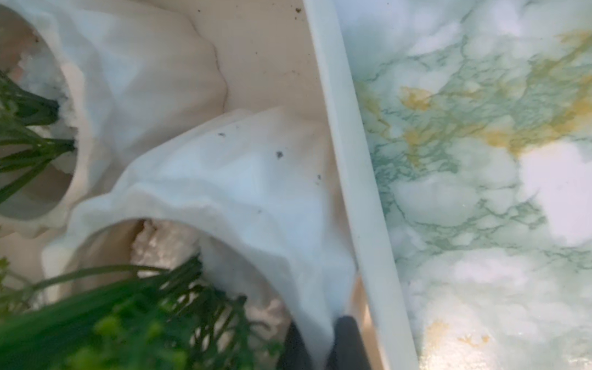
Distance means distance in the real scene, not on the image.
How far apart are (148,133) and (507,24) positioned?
0.491 ft

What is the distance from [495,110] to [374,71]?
2.11 inches

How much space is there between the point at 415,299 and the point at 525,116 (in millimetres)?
93

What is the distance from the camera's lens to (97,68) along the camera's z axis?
0.123m

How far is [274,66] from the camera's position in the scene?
0.575 ft

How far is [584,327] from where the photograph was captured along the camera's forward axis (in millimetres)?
164

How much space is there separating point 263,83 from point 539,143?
12.5 cm

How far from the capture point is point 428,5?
150mm

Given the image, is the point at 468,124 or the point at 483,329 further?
the point at 483,329

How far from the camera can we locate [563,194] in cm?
15.3

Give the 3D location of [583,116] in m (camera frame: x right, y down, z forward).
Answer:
(0.116, -0.026, 0.144)

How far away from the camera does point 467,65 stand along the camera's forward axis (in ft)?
0.498

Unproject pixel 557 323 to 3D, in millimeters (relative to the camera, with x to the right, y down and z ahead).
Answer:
(114, 55, 167)

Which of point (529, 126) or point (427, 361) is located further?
point (427, 361)

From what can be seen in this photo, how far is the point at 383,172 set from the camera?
6.84 inches

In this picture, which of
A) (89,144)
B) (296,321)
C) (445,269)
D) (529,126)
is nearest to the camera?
(296,321)

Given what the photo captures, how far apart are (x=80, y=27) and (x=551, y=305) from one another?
21.4 cm

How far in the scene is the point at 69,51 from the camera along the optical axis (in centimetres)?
11.5

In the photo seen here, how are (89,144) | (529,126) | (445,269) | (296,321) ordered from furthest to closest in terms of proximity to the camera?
(445,269) → (529,126) → (89,144) → (296,321)

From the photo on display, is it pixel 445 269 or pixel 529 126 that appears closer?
pixel 529 126

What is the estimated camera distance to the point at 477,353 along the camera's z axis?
0.595ft

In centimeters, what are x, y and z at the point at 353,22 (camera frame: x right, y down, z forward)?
(2.7, -7.0, 16.1)
